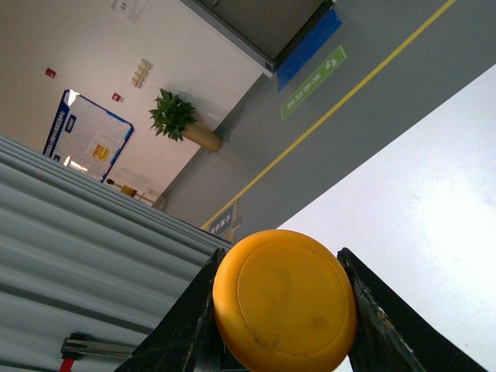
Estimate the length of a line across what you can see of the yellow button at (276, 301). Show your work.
Physical span ≈ 3.6 cm
Edges: (214, 301), (353, 301)
Apparent span = 353 - 214 = 139 px
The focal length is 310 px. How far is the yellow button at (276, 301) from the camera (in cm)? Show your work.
Depth = focal length * physical span / apparent span = 310 * 3.6 / 139 = 8.0 cm
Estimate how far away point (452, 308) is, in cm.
33.3
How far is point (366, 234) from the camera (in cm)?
47.9
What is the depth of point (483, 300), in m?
0.31
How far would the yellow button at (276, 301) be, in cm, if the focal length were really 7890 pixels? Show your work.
Depth = focal length * physical span / apparent span = 7890 * 3.6 / 139 = 204.3 cm
